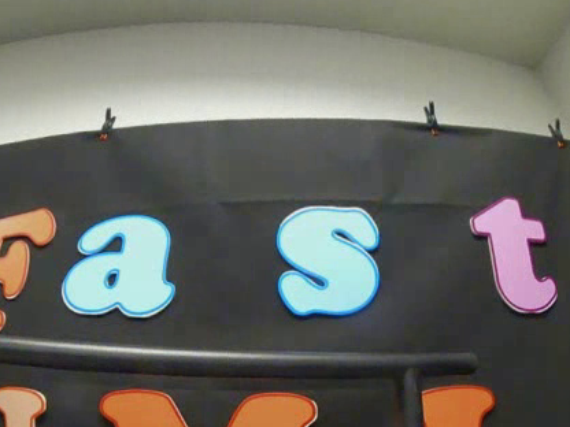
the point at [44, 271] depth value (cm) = 86.0
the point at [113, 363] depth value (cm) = 23.3
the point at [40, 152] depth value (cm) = 108.5
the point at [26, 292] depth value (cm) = 82.9
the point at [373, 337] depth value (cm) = 76.0
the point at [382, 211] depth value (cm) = 94.1
